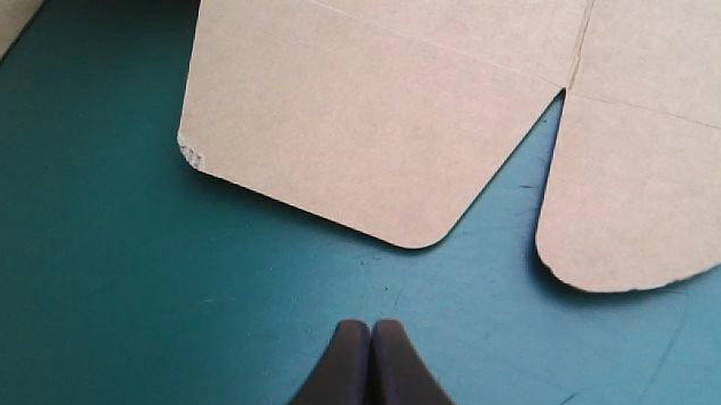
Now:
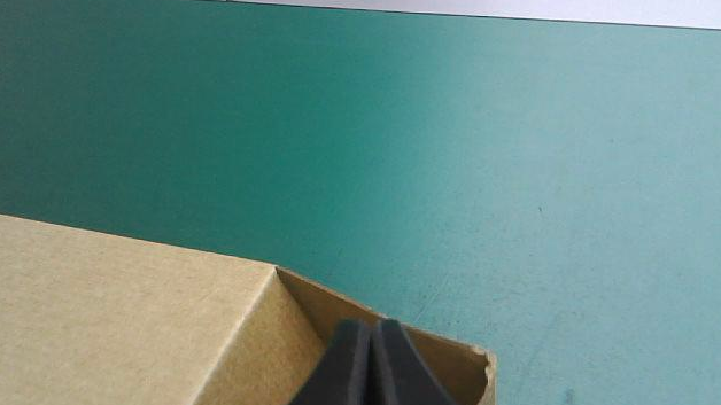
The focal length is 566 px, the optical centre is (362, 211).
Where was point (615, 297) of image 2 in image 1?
out of view
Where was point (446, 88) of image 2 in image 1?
out of view
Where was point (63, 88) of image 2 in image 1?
out of view
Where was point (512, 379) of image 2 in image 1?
out of view
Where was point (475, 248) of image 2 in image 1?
out of view
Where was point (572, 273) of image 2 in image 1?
out of view
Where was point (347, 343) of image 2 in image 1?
on the gripper
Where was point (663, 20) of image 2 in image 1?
out of view
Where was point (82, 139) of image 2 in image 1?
out of view
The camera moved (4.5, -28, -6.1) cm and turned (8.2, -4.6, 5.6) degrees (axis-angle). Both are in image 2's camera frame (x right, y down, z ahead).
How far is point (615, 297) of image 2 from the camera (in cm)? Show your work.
Match in image 1: out of view, so can't triangulate
Depth ≈ 40.8 cm
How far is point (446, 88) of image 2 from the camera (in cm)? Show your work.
Match in image 1: out of view, so can't triangulate
Depth ≈ 53.9 cm
